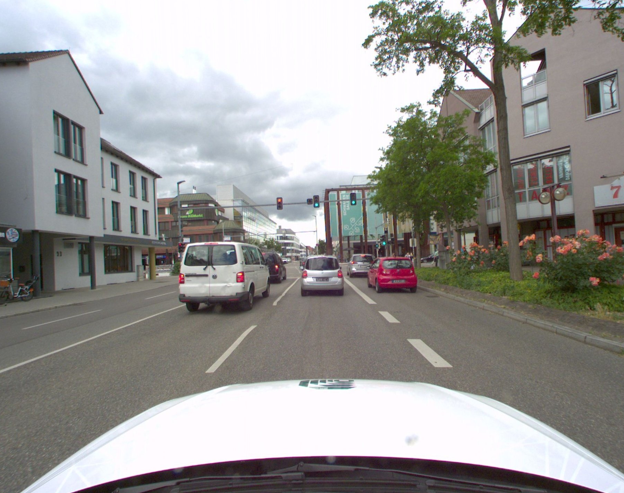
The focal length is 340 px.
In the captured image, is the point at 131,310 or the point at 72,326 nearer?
the point at 72,326

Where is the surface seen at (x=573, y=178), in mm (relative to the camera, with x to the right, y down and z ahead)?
(15588, -4000, 19612)

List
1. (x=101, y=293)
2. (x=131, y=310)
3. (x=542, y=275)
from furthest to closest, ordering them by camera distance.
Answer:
(x=101, y=293)
(x=131, y=310)
(x=542, y=275)

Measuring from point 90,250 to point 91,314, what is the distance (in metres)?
17.1

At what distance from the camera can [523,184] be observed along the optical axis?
862 inches

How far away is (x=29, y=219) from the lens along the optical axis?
1697 cm

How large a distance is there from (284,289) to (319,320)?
817 centimetres

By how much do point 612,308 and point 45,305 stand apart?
19.1 metres

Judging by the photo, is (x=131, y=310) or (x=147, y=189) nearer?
(x=131, y=310)

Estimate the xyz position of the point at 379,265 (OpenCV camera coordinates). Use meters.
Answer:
(2.80, 0.81, 13.87)

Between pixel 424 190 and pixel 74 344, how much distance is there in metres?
13.5

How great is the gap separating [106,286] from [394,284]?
22.7 metres

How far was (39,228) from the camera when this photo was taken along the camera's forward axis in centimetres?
1722

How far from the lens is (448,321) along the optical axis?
24.3 feet

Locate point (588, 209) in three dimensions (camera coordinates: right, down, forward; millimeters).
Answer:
(16036, -2126, 19071)

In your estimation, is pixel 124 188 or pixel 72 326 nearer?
pixel 72 326

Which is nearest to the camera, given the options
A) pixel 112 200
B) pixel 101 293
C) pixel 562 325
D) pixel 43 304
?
pixel 562 325

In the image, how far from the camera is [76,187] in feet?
66.7

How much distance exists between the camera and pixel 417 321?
7552 millimetres

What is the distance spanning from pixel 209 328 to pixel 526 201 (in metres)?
22.1

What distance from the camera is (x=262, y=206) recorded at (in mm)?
28385

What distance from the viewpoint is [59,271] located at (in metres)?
21.8

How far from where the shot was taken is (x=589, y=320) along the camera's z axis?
19.7 feet
